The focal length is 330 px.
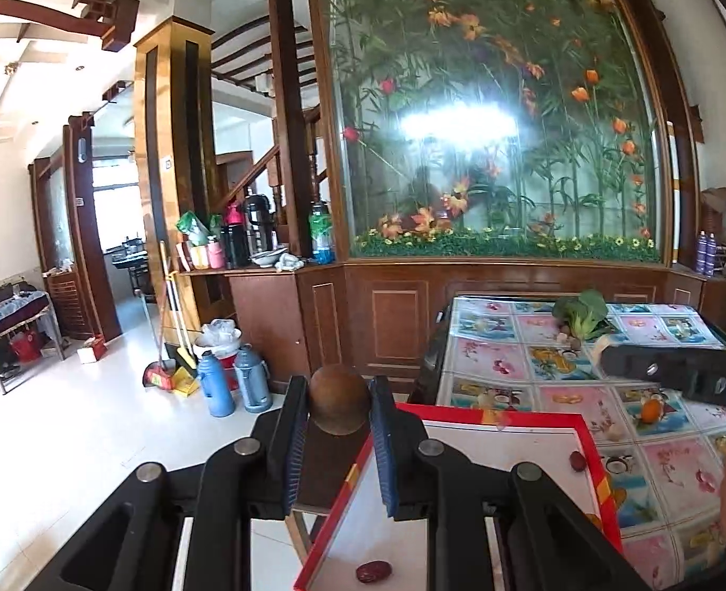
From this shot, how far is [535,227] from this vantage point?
1.338m

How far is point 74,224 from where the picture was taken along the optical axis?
7.056ft

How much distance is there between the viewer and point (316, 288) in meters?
1.519

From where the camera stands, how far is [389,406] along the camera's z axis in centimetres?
9.3

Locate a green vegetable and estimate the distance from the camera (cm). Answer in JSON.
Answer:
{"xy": [580, 316], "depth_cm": 54.0}

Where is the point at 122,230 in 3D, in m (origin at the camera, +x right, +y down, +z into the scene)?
(-3.670, -1.042, 3.933)

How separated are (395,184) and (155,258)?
153.4 centimetres

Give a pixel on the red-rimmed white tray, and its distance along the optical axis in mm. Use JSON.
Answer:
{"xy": [504, 415], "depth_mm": 331}

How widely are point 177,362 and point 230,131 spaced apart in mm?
4374

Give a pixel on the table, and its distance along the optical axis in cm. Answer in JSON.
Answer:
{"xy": [509, 358], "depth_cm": 52.2}

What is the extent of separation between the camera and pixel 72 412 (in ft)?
4.481

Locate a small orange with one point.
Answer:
[650,409]

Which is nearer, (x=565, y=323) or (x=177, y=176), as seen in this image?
(x=565, y=323)

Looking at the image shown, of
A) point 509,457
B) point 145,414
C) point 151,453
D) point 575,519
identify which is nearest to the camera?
point 575,519

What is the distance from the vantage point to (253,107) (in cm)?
398.8

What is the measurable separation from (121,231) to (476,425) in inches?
210.11

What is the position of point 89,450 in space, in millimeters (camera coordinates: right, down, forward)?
(-1410, 808, 1093)

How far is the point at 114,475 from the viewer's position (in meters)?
0.981

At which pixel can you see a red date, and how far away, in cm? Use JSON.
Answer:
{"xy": [373, 571], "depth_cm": 17.7}

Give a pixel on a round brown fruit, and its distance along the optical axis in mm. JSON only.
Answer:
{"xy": [338, 399], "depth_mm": 102}

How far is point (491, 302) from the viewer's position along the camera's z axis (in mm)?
779

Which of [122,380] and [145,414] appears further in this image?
[122,380]

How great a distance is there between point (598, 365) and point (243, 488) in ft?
1.967
